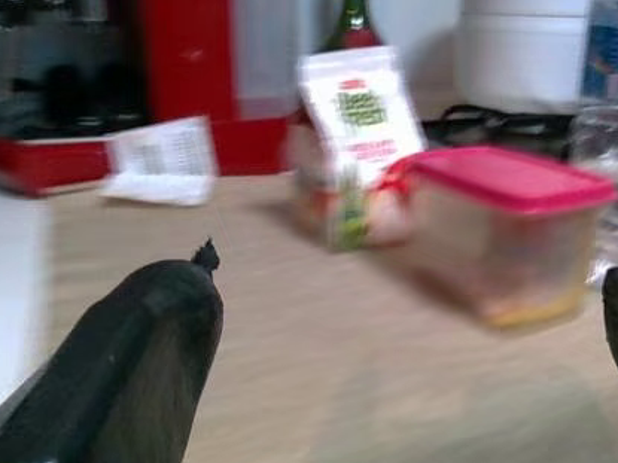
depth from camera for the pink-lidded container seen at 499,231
24.6 cm.

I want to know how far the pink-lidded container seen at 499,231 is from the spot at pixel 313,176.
14.2 cm.

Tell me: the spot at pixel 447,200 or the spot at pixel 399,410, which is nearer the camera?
The spot at pixel 399,410.

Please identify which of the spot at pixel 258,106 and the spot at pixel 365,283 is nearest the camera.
The spot at pixel 365,283.

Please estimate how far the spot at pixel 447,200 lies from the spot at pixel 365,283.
6.3 cm.

